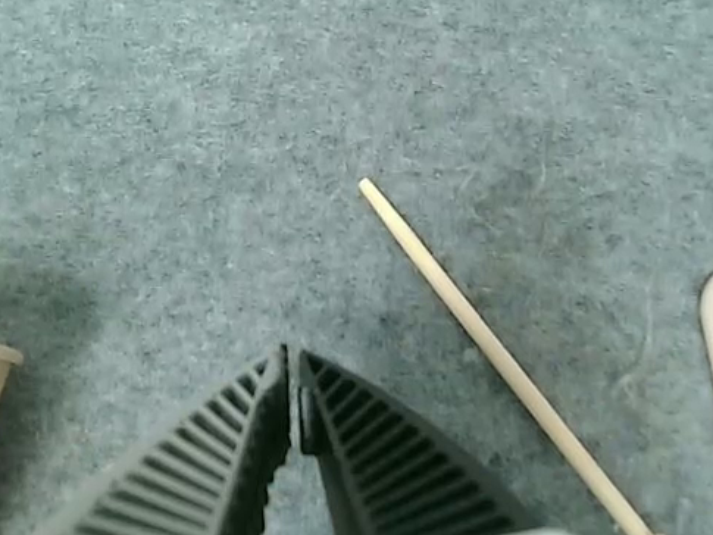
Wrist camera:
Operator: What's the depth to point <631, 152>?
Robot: 205 millimeters
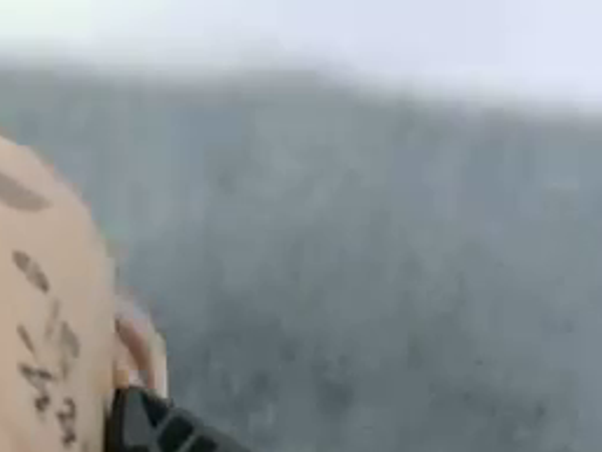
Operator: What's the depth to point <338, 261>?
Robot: 407 millimeters
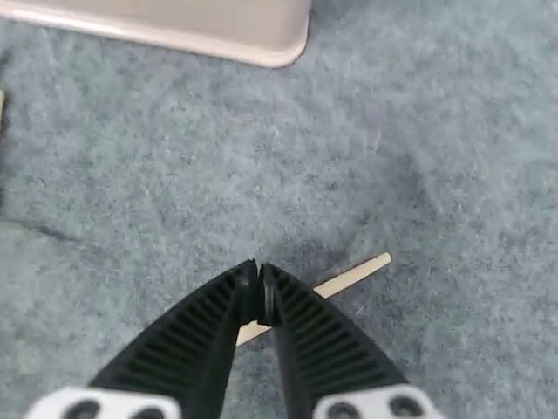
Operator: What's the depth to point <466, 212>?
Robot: 179 millimeters
